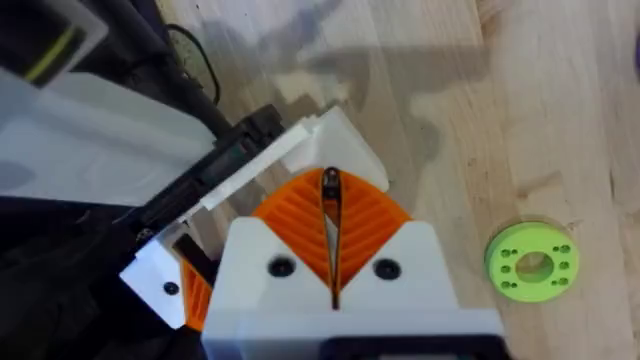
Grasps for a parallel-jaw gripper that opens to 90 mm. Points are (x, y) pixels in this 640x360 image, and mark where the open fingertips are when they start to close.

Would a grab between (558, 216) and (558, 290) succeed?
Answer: Yes

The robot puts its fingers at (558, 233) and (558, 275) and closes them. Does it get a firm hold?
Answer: No

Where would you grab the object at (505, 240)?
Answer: [[484, 286], [523, 260]]

